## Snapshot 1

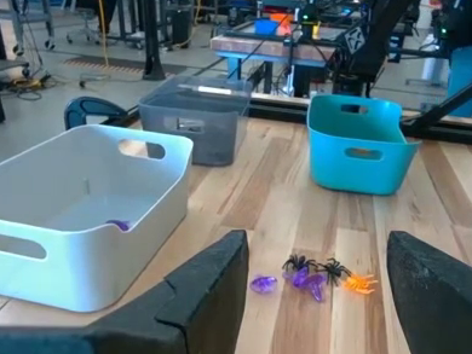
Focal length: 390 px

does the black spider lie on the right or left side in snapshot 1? right
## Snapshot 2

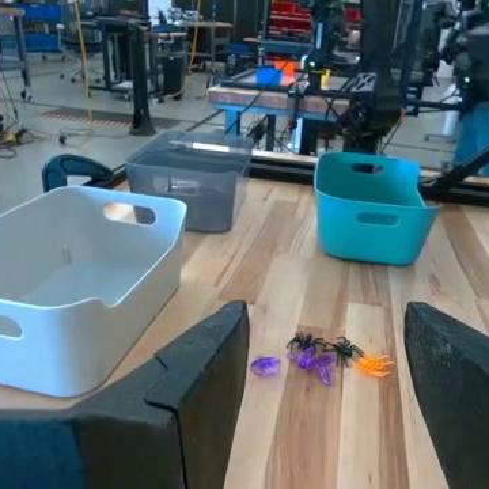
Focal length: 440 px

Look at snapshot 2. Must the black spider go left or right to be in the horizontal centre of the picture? left
